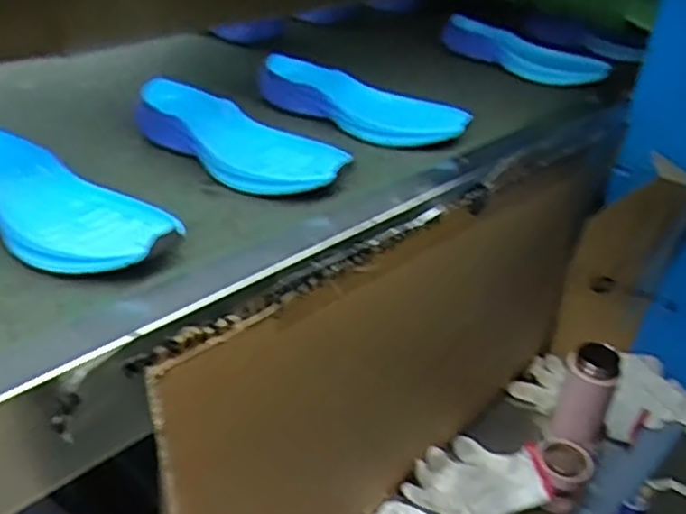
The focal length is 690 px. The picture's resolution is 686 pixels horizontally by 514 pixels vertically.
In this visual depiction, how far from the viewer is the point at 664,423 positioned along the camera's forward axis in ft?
3.48

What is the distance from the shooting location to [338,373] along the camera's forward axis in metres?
0.84

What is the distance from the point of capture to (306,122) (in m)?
0.84

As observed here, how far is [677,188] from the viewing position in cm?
92.0

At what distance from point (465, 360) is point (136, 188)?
21.61 inches

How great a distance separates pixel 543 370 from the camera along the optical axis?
1.11 meters

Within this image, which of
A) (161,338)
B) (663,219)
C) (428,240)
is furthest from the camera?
(663,219)

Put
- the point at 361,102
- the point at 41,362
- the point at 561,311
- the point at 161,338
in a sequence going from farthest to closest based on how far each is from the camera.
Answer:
the point at 561,311
the point at 361,102
the point at 161,338
the point at 41,362

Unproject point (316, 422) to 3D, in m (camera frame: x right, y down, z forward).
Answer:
(-0.033, 0.204, 0.853)

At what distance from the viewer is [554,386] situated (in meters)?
1.11

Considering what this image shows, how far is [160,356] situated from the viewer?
0.49m

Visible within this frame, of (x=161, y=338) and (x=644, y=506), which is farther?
(x=644, y=506)

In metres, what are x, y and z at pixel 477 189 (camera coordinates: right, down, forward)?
(0.141, -0.070, 0.726)

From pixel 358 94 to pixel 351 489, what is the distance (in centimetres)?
48.7

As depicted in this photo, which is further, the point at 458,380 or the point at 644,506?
the point at 458,380

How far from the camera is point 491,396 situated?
42.19 inches

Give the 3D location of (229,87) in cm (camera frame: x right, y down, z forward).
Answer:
(-15.0, -22.5, 91.6)

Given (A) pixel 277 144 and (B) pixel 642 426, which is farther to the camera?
(B) pixel 642 426

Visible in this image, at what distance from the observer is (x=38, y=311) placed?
1.592 ft

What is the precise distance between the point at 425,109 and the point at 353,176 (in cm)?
18.9

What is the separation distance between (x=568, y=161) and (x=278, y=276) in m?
0.48

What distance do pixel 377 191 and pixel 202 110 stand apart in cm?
21.7

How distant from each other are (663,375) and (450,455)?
1.318 feet
